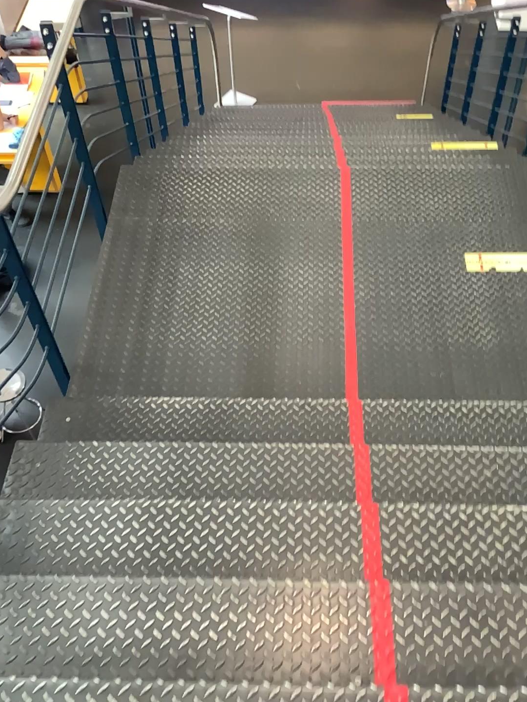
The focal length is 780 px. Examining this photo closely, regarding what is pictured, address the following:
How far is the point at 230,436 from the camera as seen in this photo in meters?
2.67

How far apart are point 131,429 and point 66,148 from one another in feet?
4.33

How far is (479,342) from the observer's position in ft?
10.5

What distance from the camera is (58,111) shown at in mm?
3196

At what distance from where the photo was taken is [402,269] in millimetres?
3460

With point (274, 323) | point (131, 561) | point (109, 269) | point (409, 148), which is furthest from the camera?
point (409, 148)

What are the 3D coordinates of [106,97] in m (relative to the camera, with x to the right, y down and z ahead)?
(-0.80, -1.30, 3.99)

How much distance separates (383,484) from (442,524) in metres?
0.26

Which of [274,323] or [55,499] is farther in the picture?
[274,323]

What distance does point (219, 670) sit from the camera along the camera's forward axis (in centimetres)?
175

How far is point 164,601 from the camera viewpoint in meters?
1.90

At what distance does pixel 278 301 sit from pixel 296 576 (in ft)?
5.25

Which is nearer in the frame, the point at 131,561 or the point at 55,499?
the point at 131,561

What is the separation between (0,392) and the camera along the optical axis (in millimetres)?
2519

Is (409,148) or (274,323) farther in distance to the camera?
(409,148)

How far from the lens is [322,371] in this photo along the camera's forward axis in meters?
3.10

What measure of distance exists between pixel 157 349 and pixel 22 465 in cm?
85

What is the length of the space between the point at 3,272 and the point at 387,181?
2.12 metres

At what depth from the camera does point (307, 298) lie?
11.1ft

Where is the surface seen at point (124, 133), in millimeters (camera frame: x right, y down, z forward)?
(-789, -1236, 4428)

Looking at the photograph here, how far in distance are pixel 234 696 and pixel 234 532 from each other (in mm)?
611

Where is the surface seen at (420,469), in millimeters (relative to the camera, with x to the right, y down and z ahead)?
(503, 380, 2478)

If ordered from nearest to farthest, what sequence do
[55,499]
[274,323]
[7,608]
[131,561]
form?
[7,608], [131,561], [55,499], [274,323]
